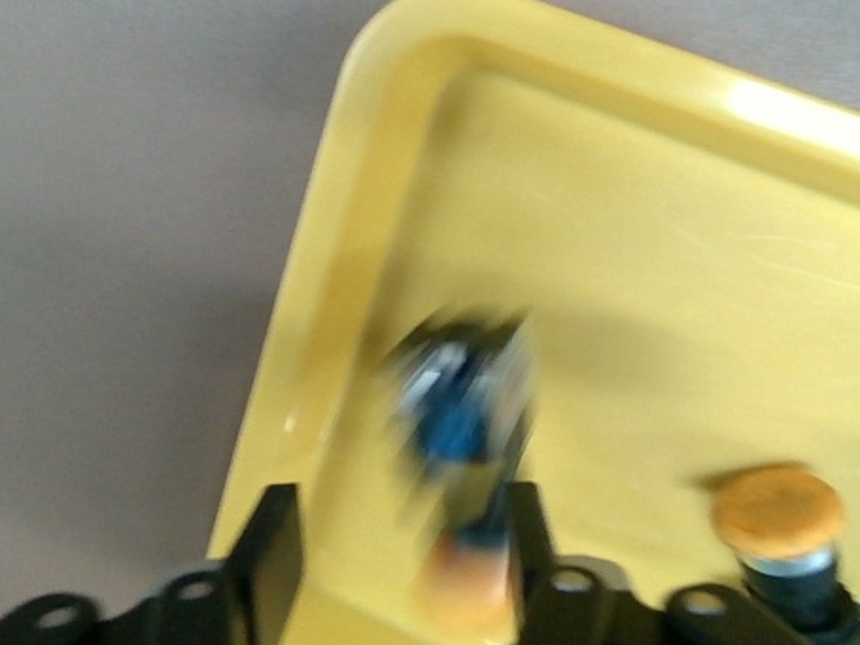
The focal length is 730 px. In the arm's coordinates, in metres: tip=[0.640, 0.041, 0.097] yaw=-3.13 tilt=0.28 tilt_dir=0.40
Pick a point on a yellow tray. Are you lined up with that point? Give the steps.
Yellow tray: pixel (760, 273)
Going straight down, the gripper lands at: (449, 432)
Offset right in the image ≈ 0.086 m
Offset up in the image ≈ 0.038 m
Image right, in the arm's axes = (cos(yaw), sin(yaw)) = (cos(-3.13), sin(-3.13)) = (-1.000, -0.012)
Image up, in the arm's axes = (-sin(yaw), cos(yaw)) = (0.012, -1.000)
Move = offset right * image right + offset up * image up = 0.086 * (-1.000, -0.012) + 0.038 * (0.012, -1.000) = (-0.086, -0.039) m
Goal = tip + move = (0.640, 0.041) + (-0.086, -0.039) = (0.554, 0.002) m
Distance to move = sqrt((-0.086)^2 + (-0.039)^2) = 0.094 m
Lined up (within 0.02 m)? 0.094 >= 0.02, so no
